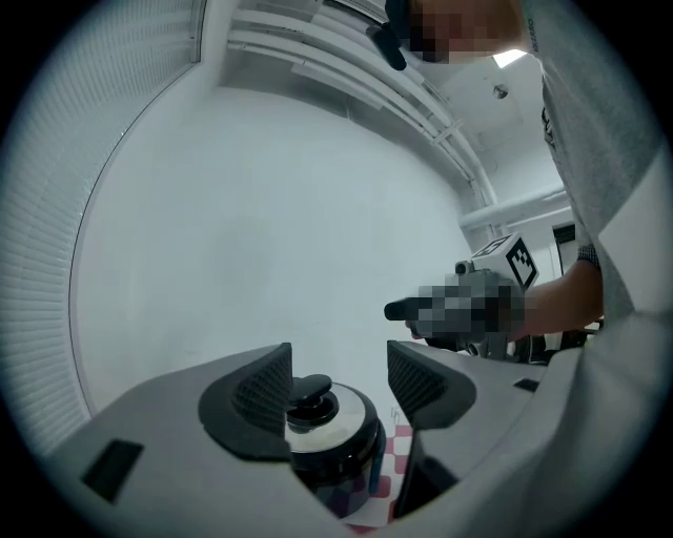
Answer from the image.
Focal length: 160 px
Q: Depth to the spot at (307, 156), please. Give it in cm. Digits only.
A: 80.5
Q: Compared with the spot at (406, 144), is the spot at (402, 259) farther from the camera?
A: No
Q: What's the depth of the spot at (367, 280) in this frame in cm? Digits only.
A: 84.9
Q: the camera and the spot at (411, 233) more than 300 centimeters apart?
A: No
